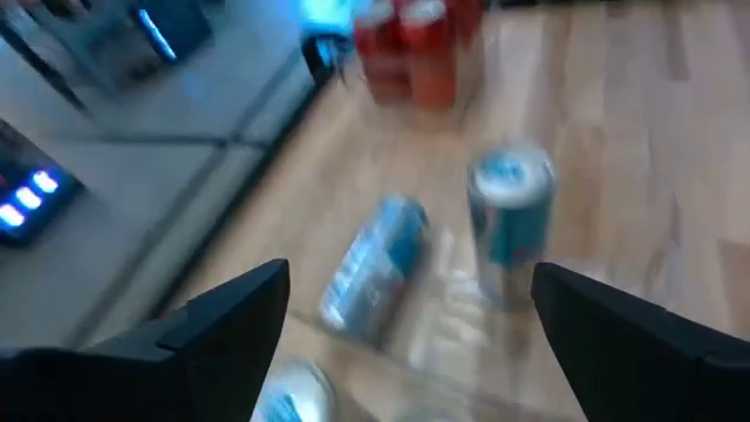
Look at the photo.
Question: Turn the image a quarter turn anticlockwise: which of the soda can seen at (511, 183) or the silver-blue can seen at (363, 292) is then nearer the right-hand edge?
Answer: The silver-blue can.

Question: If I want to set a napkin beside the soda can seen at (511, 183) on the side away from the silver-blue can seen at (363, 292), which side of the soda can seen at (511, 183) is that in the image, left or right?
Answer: Right.

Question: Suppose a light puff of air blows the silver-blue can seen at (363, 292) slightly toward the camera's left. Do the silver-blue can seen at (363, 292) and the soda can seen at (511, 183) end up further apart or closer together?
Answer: Further apart.

